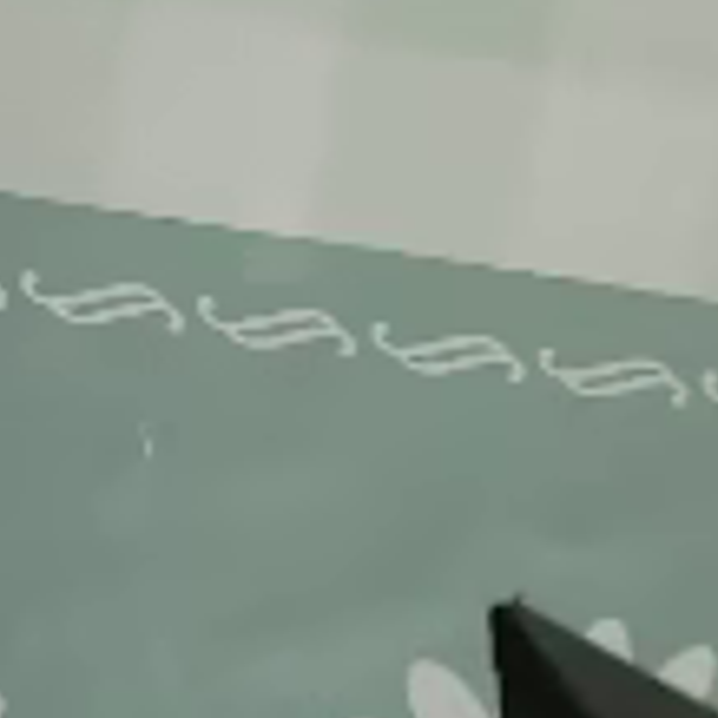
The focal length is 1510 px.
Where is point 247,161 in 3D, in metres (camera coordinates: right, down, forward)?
(-0.022, -0.039, 0.297)

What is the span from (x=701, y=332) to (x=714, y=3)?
0.067 metres

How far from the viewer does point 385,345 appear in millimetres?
313

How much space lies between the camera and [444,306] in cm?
31.3

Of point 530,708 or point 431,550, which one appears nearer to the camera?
point 530,708

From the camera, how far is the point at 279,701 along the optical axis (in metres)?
0.330

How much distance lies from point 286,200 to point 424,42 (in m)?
0.041

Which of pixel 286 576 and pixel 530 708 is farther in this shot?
pixel 286 576

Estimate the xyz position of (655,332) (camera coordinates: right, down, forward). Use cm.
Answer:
(6.1, -0.5, 32.2)

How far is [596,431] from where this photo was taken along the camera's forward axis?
326 mm

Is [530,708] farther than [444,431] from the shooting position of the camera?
No

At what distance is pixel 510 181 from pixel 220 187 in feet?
0.191

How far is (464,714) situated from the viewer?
338 mm

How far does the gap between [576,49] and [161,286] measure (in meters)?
0.094

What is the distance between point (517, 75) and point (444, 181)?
0.081 feet

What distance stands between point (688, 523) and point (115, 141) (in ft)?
0.485

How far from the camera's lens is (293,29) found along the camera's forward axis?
0.291 m

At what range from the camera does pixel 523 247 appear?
312mm

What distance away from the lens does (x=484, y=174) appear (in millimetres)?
306

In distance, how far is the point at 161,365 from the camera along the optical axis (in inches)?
12.04

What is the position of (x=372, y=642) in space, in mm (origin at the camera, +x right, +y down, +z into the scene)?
(3, 61, 330)
